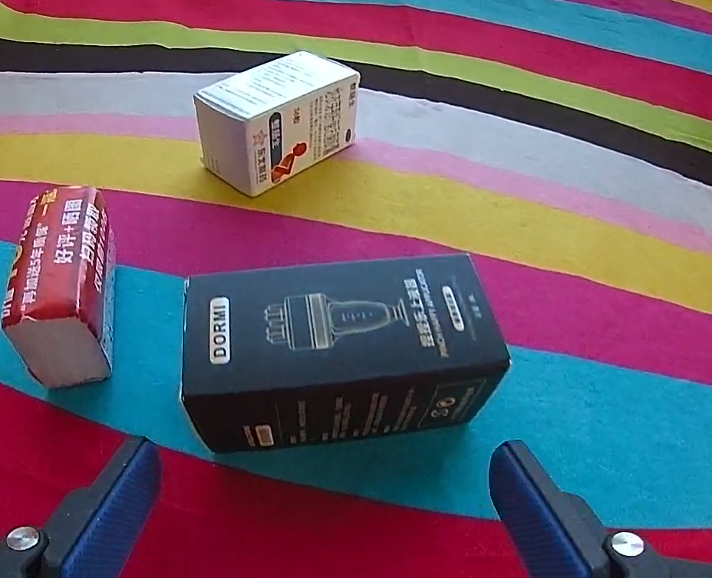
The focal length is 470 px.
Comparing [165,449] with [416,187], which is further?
[416,187]

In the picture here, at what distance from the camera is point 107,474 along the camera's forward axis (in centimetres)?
8.5

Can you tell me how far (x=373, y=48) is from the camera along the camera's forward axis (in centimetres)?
32.7

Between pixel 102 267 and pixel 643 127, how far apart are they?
36.3 centimetres

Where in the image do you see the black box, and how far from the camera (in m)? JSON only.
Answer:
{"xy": [340, 355], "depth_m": 0.113}

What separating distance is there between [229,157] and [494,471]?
160mm

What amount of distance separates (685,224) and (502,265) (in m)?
0.146

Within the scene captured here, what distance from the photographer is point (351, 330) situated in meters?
0.117

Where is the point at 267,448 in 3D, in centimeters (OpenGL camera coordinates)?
(-2.6, -4.7, -13.1)

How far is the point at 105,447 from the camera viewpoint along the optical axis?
128mm

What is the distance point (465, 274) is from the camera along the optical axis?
0.435ft

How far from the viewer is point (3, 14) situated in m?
0.302

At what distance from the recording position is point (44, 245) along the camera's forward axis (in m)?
0.124

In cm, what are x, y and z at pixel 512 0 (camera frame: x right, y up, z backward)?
(14.9, 27.0, -36.6)

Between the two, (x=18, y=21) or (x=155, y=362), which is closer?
(x=155, y=362)

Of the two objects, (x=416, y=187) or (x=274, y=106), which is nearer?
(x=274, y=106)

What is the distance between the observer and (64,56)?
0.985ft

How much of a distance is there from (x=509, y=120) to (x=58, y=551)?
302 mm
